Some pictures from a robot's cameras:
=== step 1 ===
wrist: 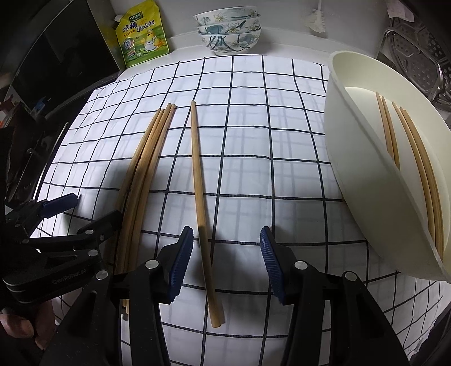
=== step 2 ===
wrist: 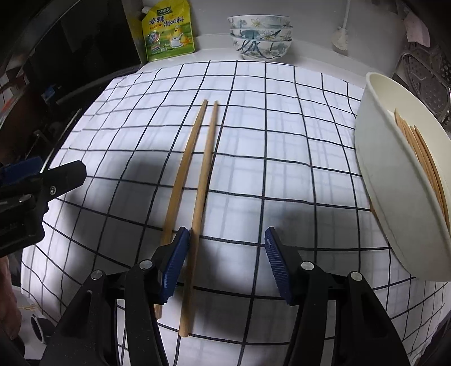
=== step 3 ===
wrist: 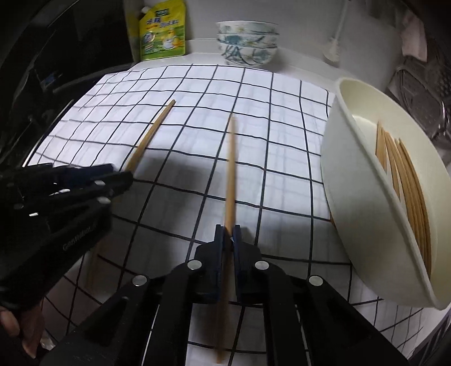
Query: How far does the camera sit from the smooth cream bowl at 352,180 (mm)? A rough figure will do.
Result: roughly 94mm
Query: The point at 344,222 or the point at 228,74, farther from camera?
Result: the point at 228,74
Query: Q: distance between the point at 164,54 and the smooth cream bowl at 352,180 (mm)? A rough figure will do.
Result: roughly 473mm
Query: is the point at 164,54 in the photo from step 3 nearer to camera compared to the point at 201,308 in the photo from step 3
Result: no
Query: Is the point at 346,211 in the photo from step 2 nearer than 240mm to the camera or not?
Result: yes
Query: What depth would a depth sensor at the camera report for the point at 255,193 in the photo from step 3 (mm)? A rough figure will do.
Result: roughly 148mm
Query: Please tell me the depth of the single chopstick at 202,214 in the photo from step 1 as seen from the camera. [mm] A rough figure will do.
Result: roughly 143mm
